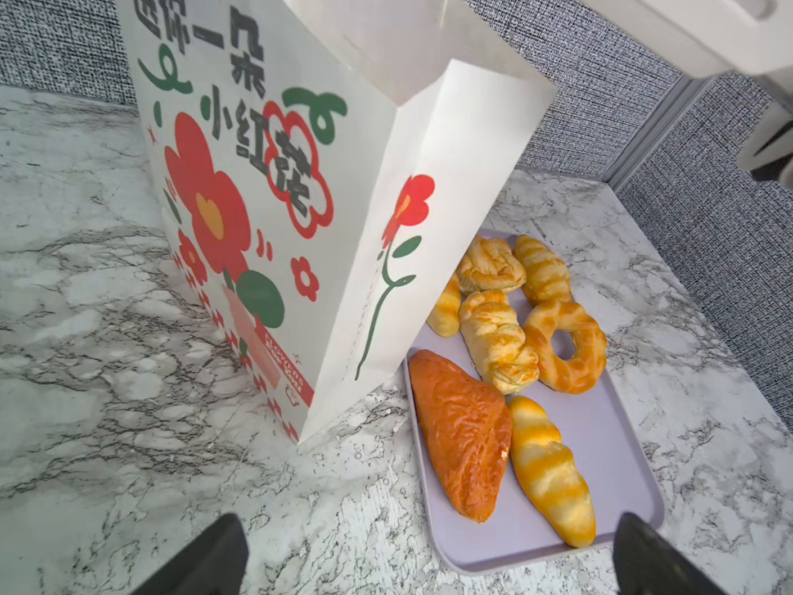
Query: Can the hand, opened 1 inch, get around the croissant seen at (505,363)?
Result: No
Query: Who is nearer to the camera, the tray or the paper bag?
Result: The paper bag
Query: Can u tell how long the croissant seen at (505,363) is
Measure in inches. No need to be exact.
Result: ~4 inches
